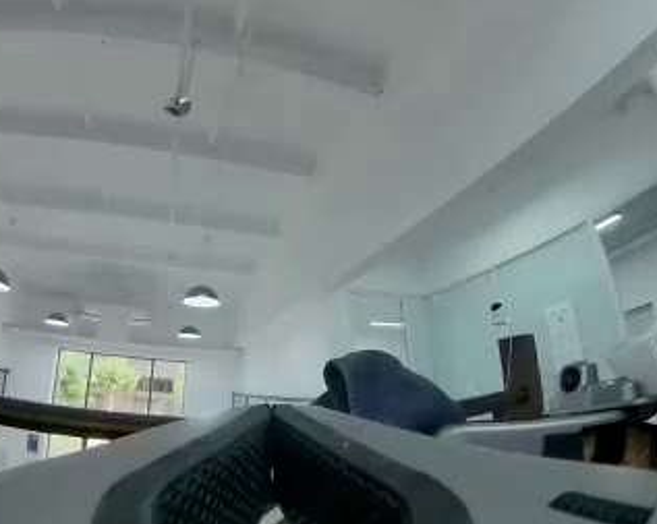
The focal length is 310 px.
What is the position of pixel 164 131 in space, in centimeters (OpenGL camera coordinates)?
(-216.1, 179.8, -368.1)

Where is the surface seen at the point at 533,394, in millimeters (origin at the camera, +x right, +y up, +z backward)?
(1334, -831, -1817)

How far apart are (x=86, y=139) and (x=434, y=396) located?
4866mm

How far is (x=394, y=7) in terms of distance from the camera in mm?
2617

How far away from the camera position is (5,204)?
361.9cm

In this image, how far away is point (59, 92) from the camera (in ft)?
8.69

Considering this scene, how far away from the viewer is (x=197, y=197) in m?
4.92

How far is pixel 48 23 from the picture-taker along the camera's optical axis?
185.8 cm

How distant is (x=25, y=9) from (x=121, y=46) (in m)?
1.11

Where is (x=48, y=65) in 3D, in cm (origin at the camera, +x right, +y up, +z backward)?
(-301.1, 226.2, -229.3)

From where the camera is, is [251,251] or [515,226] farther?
[251,251]

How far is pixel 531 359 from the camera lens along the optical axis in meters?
1.95

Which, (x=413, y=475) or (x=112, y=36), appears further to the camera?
(x=112, y=36)

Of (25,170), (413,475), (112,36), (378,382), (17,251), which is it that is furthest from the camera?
(17,251)

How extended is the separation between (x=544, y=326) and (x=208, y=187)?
17.927ft

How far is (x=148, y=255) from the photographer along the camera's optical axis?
573.2cm

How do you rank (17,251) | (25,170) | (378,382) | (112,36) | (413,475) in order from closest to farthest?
(413,475)
(378,382)
(112,36)
(25,170)
(17,251)

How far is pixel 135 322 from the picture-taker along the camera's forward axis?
6343 mm

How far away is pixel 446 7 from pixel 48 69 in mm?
4339

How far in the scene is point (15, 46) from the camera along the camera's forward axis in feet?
6.25

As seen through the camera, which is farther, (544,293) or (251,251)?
(251,251)

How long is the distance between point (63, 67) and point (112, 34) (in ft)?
2.97

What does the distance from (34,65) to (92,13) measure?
1032mm
